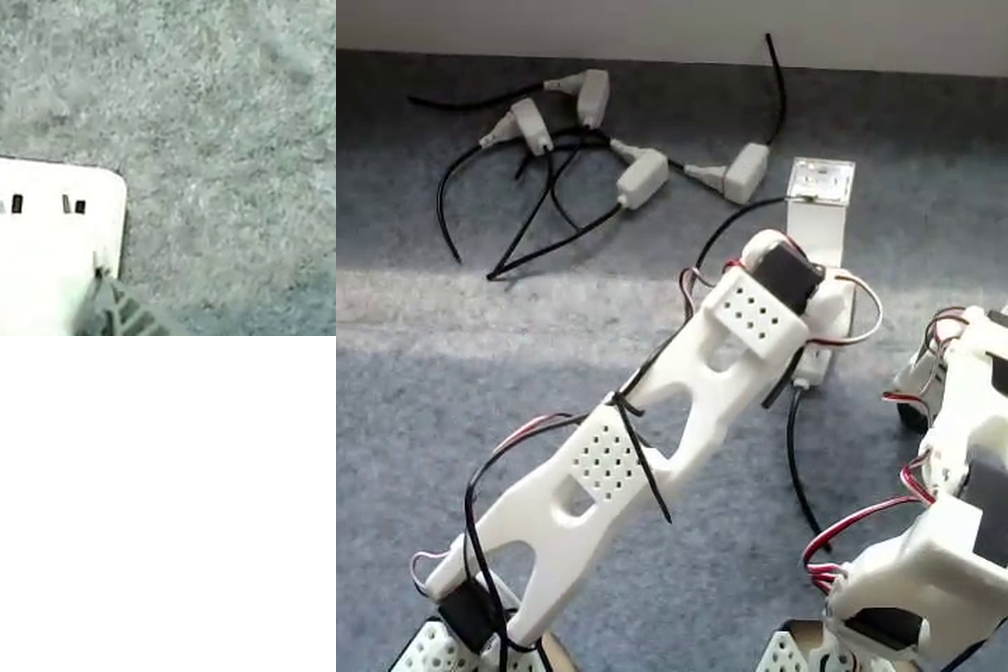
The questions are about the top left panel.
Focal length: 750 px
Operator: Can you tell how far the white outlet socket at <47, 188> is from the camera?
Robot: approximately 151 millimeters
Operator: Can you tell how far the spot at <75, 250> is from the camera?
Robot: approximately 135 millimeters
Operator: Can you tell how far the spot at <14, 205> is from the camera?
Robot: approximately 151 millimeters
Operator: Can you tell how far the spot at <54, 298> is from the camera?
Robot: approximately 126 millimeters
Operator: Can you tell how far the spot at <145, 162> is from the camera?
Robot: approximately 168 millimeters
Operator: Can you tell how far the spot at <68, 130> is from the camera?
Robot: approximately 161 millimeters
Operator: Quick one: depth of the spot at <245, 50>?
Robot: approximately 174 millimeters
